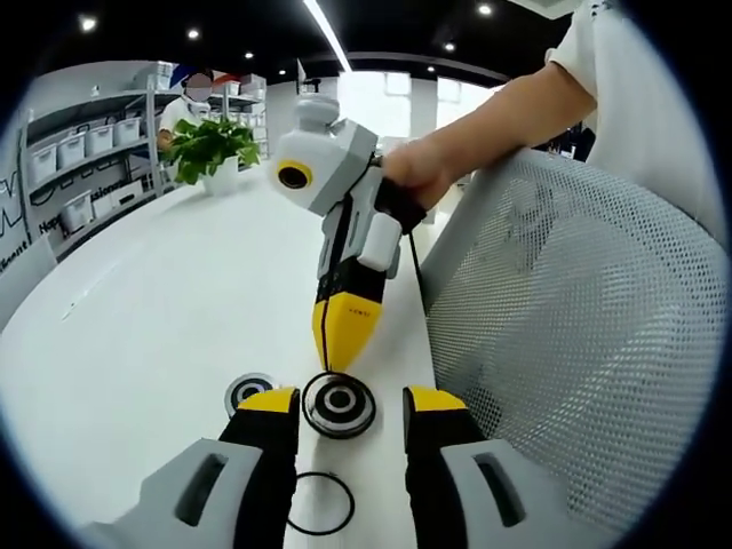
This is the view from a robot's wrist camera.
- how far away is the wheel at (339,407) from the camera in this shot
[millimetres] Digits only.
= 132
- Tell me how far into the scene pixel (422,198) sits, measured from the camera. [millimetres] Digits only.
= 203
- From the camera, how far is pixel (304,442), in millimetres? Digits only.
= 126
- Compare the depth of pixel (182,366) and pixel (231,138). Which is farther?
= pixel (231,138)
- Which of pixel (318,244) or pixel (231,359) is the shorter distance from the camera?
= pixel (231,359)
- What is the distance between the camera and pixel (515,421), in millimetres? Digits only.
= 115
